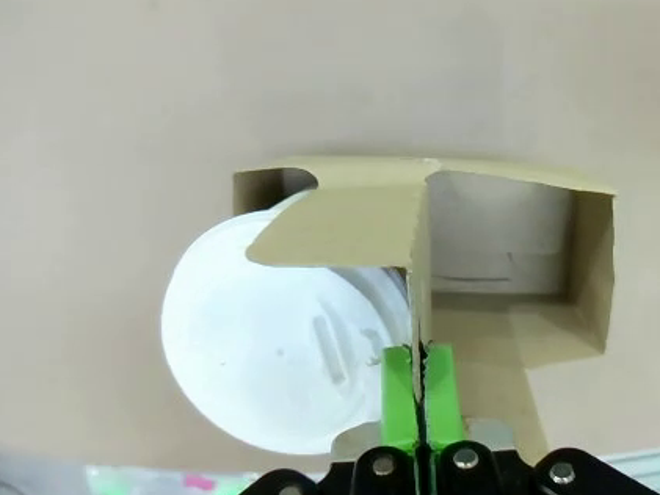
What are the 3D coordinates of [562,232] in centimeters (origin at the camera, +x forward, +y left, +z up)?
(44.3, -19.1, 1.2)

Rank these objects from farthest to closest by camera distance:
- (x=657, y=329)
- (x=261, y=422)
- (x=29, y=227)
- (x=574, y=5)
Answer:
1. (x=29, y=227)
2. (x=657, y=329)
3. (x=574, y=5)
4. (x=261, y=422)

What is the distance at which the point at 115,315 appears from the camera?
0.506 metres

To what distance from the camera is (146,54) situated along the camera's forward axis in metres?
0.457

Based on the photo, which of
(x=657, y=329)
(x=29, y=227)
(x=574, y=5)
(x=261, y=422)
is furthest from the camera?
(x=29, y=227)

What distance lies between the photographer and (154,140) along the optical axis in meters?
0.470

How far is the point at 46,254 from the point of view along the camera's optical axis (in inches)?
19.82

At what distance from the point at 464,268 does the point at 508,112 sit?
13.3cm

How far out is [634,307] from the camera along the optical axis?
0.447m

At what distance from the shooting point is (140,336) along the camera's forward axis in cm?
50.6

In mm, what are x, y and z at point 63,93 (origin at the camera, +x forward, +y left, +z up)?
(472, 247, 140)

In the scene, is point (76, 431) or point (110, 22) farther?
point (76, 431)

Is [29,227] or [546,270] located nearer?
[546,270]

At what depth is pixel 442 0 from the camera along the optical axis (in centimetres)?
42.0

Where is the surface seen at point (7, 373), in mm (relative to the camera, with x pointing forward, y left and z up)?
(536, 351, -134)

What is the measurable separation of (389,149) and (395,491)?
1.217 ft

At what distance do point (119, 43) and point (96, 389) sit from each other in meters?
0.328

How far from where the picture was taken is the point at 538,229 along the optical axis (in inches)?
17.51

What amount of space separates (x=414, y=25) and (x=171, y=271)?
0.960 feet

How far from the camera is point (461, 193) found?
1.468 ft

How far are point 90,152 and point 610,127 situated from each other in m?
0.451

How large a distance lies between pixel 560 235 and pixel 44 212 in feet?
1.529
